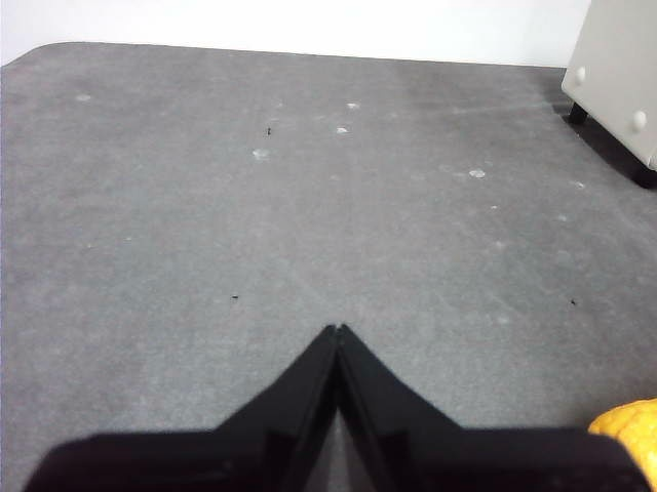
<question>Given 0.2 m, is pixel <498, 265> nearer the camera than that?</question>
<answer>No.</answer>
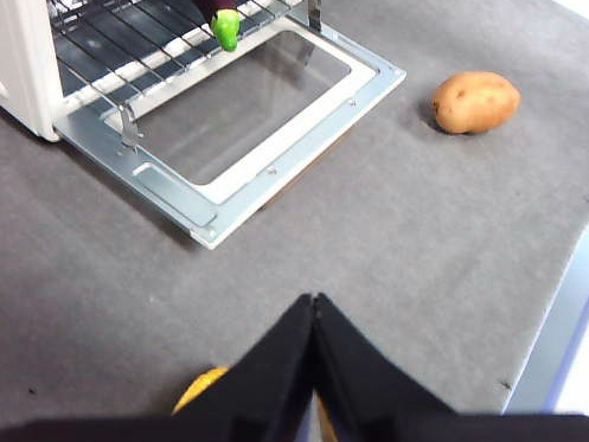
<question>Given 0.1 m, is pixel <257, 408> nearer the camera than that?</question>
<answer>Yes.</answer>
